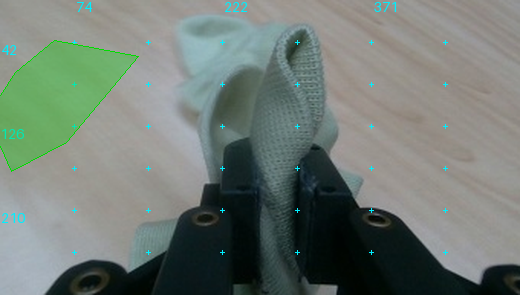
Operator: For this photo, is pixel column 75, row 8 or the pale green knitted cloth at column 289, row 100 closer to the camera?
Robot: The nearer to the camera, of pixel column 75, row 8 and the pale green knitted cloth at column 289, row 100, is the pale green knitted cloth at column 289, row 100.
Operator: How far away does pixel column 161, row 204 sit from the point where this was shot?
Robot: Pixel column 161, row 204 sits 8.0 inches from the camera.
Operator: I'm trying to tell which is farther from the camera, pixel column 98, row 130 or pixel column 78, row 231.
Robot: Of pixel column 98, row 130 and pixel column 78, row 231, the one farther from the camera is pixel column 98, row 130.
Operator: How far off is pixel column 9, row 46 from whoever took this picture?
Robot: Looking through the camera, pixel column 9, row 46 is about 9.6 inches away.
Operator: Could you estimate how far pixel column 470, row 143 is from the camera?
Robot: Pixel column 470, row 143 sits 9.9 inches from the camera.
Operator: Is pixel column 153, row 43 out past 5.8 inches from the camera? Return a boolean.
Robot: true
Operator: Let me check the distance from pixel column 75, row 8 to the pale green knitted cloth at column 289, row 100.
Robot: Pixel column 75, row 8 and the pale green knitted cloth at column 289, row 100 sit about 10.3 inches from each other.
